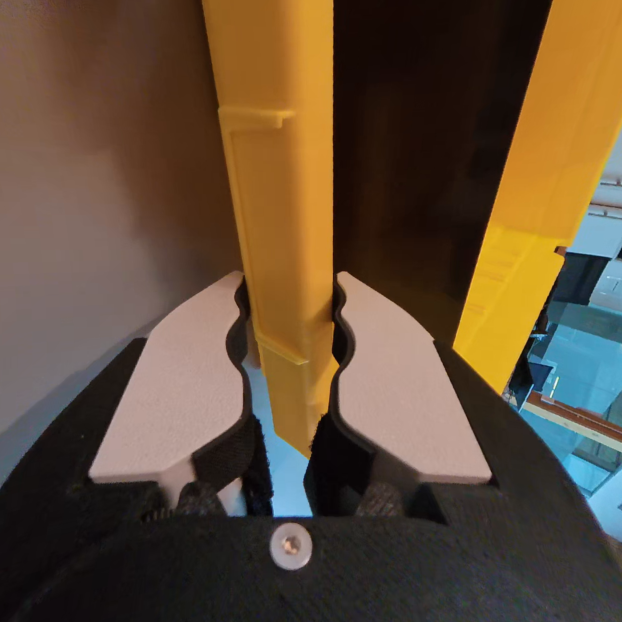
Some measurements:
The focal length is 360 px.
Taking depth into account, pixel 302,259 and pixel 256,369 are 10 centimetres apart.
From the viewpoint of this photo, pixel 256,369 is 18 centimetres away.
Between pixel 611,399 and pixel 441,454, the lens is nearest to pixel 441,454.
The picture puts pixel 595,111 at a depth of 26 centimetres.
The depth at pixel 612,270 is 457 centimetres.
